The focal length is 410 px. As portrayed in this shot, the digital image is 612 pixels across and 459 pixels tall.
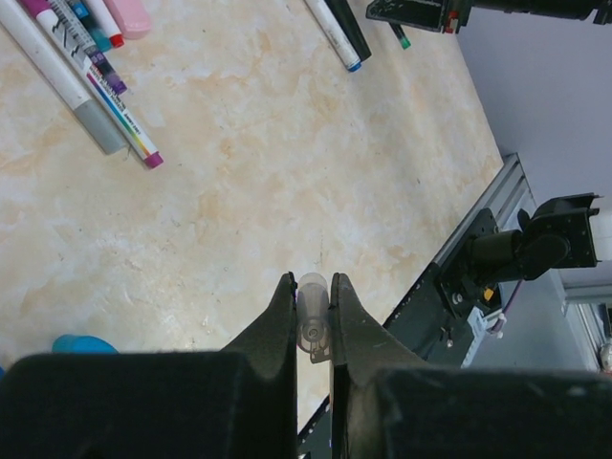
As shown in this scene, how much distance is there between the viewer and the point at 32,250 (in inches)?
8.42

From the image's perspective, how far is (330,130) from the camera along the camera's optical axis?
1.289ft

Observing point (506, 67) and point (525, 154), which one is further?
point (525, 154)

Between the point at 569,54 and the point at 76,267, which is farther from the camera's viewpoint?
the point at 569,54

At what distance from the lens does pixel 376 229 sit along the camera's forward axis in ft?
1.360

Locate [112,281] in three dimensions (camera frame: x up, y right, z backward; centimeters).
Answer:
(-3.0, -11.0, -23.7)

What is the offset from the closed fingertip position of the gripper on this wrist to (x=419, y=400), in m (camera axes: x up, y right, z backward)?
(0.002, 0.007, 0.107)

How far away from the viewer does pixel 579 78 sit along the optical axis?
63.2 centimetres

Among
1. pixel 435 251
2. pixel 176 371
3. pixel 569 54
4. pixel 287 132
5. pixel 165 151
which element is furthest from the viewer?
pixel 569 54

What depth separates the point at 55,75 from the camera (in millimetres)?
227

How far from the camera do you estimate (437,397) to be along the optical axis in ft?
0.123

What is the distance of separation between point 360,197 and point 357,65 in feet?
0.457

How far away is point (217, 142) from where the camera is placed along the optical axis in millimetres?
303

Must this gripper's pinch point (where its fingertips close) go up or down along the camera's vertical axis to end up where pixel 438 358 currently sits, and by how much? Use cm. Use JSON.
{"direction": "down", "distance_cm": 12.0}

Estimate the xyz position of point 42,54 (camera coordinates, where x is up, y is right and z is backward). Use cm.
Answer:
(9.4, -14.0, -22.2)

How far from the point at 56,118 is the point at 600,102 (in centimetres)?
73.5

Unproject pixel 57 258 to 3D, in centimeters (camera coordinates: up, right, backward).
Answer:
(-1.5, -13.1, -22.1)

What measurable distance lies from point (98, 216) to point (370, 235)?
0.248 meters

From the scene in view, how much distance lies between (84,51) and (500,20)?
2.153 feet

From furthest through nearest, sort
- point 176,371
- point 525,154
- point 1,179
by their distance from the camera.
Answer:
1. point 525,154
2. point 1,179
3. point 176,371

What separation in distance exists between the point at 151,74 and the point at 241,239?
4.99 inches

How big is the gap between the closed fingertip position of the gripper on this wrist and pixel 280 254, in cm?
17.7

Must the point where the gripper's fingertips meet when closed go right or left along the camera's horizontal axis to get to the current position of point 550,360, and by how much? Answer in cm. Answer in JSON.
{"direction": "right", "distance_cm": 1.6}

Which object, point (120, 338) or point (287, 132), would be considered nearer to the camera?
point (120, 338)

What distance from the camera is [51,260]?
21.8cm

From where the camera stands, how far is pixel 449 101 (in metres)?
0.591

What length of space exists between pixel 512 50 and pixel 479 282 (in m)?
0.414
